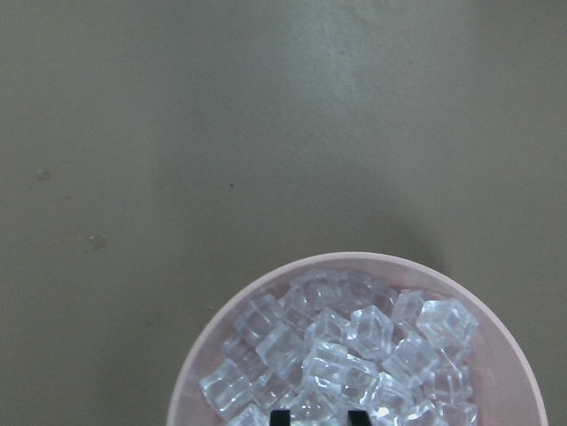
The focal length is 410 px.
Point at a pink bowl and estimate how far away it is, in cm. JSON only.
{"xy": [508, 399], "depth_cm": 23.5}
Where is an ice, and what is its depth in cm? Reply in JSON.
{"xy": [370, 328], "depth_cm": 25.5}
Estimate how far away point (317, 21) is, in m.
0.334
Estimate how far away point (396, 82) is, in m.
0.330
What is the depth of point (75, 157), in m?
0.324
